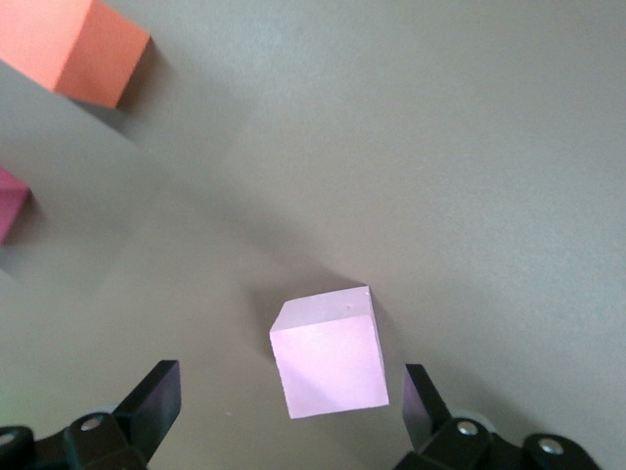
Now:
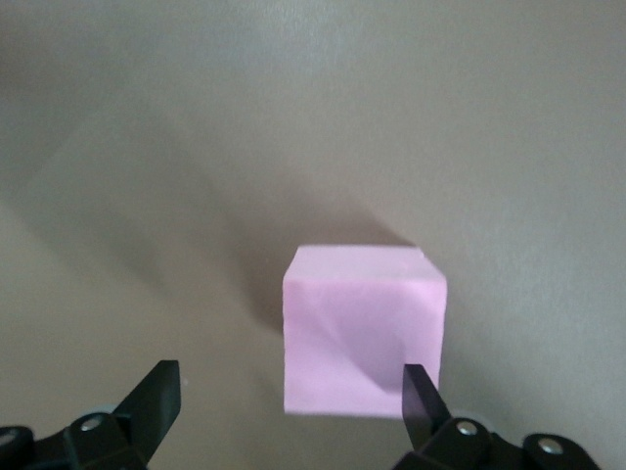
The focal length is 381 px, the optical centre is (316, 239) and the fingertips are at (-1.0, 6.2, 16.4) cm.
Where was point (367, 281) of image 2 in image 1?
[321, 323]
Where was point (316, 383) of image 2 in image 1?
[307, 397]
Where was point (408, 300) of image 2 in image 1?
[349, 330]
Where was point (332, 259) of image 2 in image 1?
[304, 309]
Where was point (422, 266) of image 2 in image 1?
[362, 303]
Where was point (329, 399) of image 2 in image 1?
[317, 407]
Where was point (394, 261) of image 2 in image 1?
[344, 303]
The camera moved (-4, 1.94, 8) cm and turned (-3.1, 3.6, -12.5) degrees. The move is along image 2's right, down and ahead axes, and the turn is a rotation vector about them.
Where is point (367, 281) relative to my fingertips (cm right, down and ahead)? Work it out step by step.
Same point in image 1: (321, 323)
Lens distortion: small
Without the rotation = (321, 323) rotated by (3.1, -3.6, 12.5) degrees = (281, 298)
Disparity in x = 281 - 367 = -86 px
Pixels from centre = 281 - 316 = -35 px
Depth = (focal length * move right - pixels from centre * move ahead) / disparity = (381 * (-4) - (-35) * 8) / (-86) = (-1524 - (-280)) / (-86) = -1244 / (-86) = 14.5 cm
Right of the camera = (x - centre x) * depth / focal length = (367 - 316) * 14.5 / 381 = 1.9 cm
Down from the camera = (y - centre y) * depth / focal length = (281 - 239) * 14.5 / 381 = 1.6 cm
From the fingertips = (right, down, depth) - fingertips = (1.9, 1.6, 14.5) - (-1.0, 6.2, 16.4) = (2.9, -4.6, -1.9) cm
Between the fingers? no
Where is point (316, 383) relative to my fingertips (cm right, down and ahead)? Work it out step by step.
Same point in image 1: (307, 397)
Lens distortion: small
Without the rotation = (307, 397) rotated by (3.1, -3.6, 12.5) degrees = (252, 366)
Disparity in x = 252 - 316 = -64 px
Pixels from centre = 252 - 316 = -64 px
Depth = (focal length * move right - pixels from centre * move ahead) / disparity = (381 * (-4) - (-64) * 8) / (-64) = (-1524 - (-512)) / (-64) = -1012 / (-64) = 15.8 cm
Right of the camera = (x - centre x) * depth / focal length = (316 - 316) * 15.8 / 381 = 0.0 cm
Down from the camera = (y - centre y) * depth / focal length = (383 - 239) * 15.8 / 381 = 6.0 cm
From the fingertips = (right, down, depth) - fingertips = (0.0, 6.0, 15.8) - (-1.0, 6.2, 16.4) = (1.0, -0.2, -0.6) cm
Between the fingers? yes
